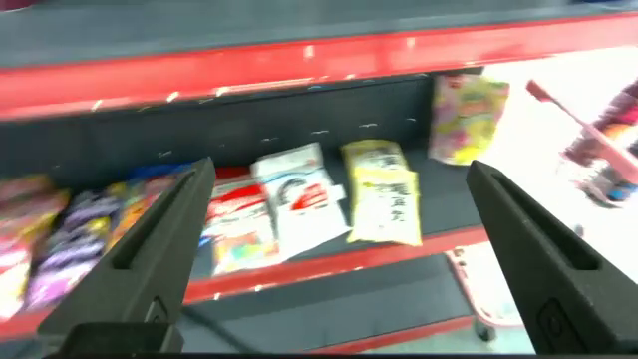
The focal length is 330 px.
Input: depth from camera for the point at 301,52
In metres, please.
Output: 0.315 m
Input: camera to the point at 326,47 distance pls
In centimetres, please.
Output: 31.7 cm
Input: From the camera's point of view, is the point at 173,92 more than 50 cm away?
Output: no
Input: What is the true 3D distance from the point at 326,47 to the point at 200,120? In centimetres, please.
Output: 44.4 cm
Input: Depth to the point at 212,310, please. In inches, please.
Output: 36.2 in
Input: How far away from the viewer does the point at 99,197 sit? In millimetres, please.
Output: 681 mm
